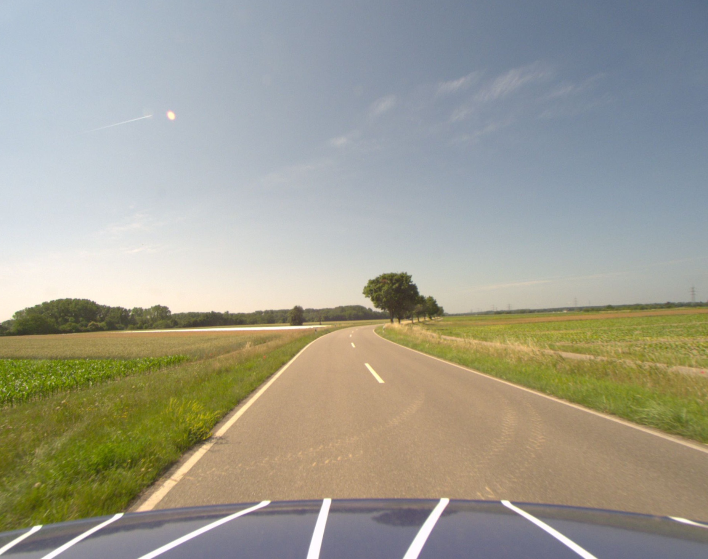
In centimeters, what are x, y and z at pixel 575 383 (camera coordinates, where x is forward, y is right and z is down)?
(841, 522, 247)

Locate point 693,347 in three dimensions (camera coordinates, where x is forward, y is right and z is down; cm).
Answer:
(2355, 2158, 445)

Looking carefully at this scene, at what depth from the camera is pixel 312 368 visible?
12055 millimetres

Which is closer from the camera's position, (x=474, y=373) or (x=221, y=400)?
(x=221, y=400)

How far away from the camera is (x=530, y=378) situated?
28.8 feet

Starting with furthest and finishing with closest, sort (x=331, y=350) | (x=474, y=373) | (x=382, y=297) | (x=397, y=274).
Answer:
1. (x=382, y=297)
2. (x=397, y=274)
3. (x=331, y=350)
4. (x=474, y=373)

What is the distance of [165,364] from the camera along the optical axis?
57.7 feet

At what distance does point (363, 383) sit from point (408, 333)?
73.4 ft

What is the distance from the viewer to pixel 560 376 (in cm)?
830

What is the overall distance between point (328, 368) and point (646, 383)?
828 centimetres

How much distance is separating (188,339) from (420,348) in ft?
116

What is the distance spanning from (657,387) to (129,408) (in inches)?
420

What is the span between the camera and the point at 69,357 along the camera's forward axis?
84.9ft

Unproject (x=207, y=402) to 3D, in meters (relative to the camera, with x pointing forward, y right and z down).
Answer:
(6.35, -2.88, 2.40)

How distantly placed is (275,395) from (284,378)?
223 centimetres

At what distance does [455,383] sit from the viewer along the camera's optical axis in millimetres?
9051

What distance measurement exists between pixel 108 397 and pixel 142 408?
11.5ft

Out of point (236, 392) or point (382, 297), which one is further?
point (382, 297)

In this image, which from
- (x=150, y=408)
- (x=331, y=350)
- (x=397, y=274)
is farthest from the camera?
(x=397, y=274)

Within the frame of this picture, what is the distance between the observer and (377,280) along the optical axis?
215 feet

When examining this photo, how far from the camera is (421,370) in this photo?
451 inches

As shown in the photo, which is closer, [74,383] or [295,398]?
[295,398]

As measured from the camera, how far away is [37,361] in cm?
2394
